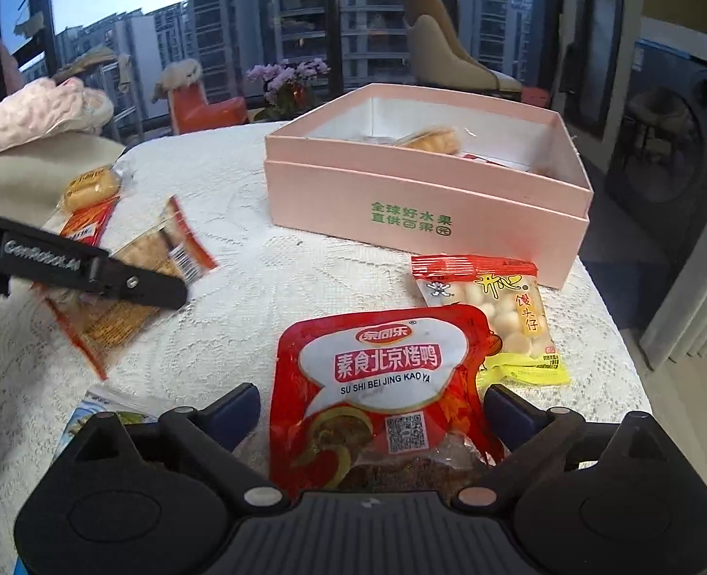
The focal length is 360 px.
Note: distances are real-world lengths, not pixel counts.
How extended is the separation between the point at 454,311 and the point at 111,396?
17.5cm

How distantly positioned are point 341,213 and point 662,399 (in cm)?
95.9

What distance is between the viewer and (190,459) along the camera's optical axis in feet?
0.218

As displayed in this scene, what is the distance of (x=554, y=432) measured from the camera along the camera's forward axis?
2.86 inches

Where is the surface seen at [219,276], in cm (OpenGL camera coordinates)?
(-8.5, 0.8, -22.0)

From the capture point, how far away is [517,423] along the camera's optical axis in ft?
0.300

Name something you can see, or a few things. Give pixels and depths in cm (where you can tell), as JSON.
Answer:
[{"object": "red roast-duck snack pouch", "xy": [376, 389], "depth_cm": 12.1}, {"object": "blue-white packet", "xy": [103, 403]}, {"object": "lace tablecloth", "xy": [269, 277]}, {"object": "pink box", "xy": [425, 189], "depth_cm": 19.5}]

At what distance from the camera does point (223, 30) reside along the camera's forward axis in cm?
179.9

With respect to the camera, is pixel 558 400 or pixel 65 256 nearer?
pixel 65 256

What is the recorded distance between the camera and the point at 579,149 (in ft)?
5.624

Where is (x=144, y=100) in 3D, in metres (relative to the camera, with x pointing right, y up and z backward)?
(-1.403, 1.247, -1.893)

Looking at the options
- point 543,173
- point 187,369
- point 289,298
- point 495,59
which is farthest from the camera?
point 495,59

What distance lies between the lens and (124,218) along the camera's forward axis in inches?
11.60

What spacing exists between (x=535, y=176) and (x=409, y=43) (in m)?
1.714

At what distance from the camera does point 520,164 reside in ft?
1.085

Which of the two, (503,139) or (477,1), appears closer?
(503,139)

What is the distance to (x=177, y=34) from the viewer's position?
1755 millimetres

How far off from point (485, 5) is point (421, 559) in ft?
8.480
